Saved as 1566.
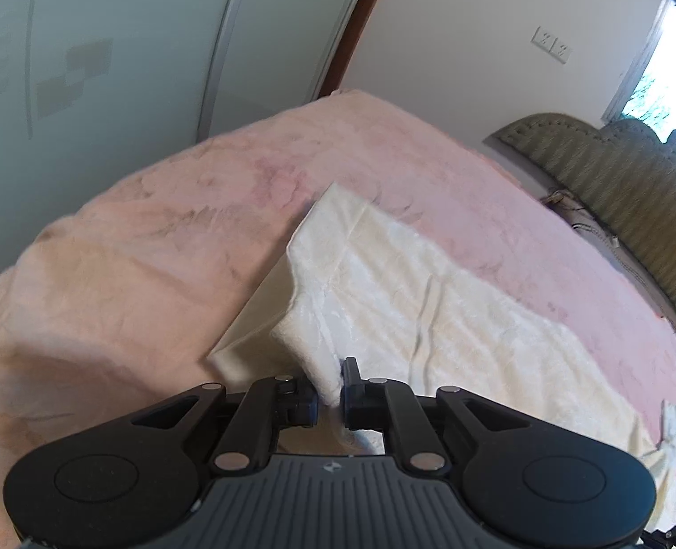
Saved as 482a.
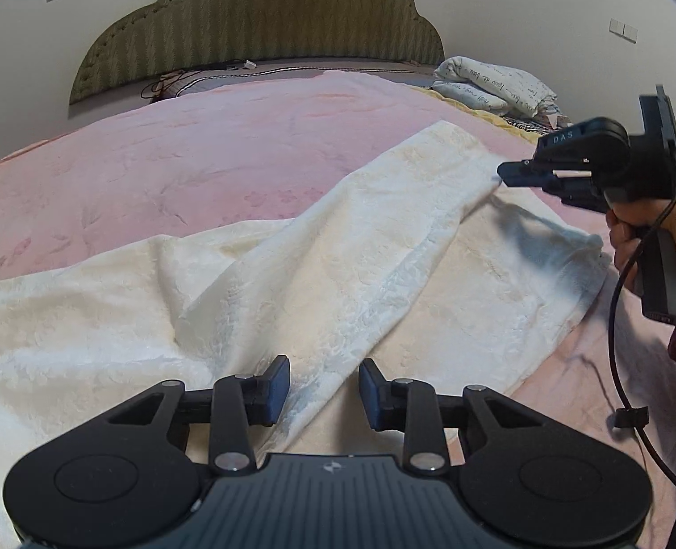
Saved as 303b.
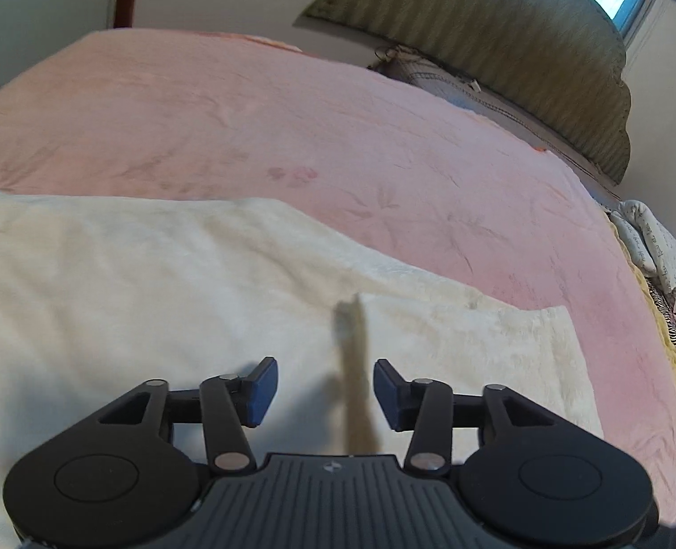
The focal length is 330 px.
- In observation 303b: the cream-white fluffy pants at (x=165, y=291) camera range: 164 mm
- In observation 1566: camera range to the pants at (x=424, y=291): 243 mm
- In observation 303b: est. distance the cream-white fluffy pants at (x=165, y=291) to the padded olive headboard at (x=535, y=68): 1678 mm
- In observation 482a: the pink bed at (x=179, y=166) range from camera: 316 mm
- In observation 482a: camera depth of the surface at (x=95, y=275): 171 mm
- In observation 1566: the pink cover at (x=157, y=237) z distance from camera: 189 mm
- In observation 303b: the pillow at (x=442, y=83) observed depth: 883 mm
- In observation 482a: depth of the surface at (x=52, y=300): 147 mm
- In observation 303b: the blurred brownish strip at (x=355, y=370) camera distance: 177 mm
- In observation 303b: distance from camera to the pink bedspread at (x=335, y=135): 363 mm
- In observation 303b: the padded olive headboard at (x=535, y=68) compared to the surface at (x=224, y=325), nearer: the surface at (x=224, y=325)
